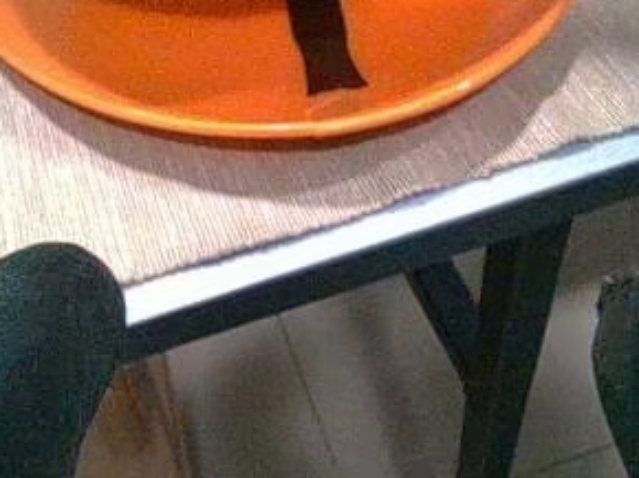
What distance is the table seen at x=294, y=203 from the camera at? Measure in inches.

9.1 in

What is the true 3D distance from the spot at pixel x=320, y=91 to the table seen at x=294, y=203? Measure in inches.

1.4 in

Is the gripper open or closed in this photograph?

It is open.

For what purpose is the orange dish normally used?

It is normally used for holding or serving food.

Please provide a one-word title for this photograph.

Tabletop

